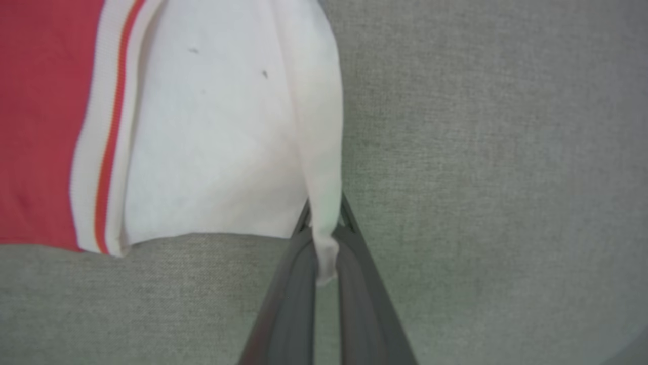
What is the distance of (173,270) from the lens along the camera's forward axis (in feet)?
0.339

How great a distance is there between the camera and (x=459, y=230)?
0.119 metres

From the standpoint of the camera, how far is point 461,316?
0.413ft

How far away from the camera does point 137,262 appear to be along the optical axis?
10.1 centimetres

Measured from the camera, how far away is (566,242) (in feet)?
0.425

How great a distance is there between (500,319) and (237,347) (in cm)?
13.8

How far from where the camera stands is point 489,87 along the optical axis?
0.113 metres

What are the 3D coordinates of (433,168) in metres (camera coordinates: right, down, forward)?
(0.051, -0.006, 0.113)

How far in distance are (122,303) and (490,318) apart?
180 mm

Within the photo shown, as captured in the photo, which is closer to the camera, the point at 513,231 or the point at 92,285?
the point at 92,285

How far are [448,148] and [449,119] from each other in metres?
0.013

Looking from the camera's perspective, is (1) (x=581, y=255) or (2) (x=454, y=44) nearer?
(2) (x=454, y=44)

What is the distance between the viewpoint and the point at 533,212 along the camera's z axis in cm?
12.3

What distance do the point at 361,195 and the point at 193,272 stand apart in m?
0.080

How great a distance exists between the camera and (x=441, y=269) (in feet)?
0.395

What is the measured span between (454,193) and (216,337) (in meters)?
0.129

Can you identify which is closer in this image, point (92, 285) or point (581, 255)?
point (92, 285)

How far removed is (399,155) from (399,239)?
3.9 cm

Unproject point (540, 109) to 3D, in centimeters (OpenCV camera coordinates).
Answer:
(10.9, -3.5, 11.8)

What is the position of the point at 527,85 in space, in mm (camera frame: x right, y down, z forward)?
(100, -46, 116)

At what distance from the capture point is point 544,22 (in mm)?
116
